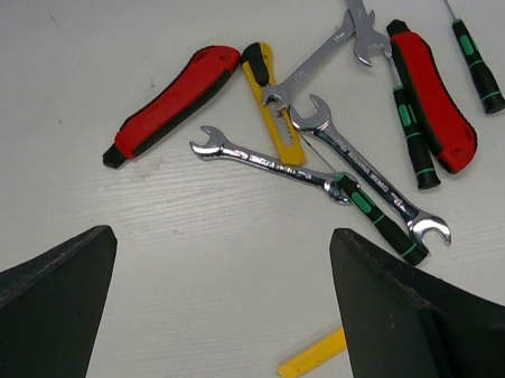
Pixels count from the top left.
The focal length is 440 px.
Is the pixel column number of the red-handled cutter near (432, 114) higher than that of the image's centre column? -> yes
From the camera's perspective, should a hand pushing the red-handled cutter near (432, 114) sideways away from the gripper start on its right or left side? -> left
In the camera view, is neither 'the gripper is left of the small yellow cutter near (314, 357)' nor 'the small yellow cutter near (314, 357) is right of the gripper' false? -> yes
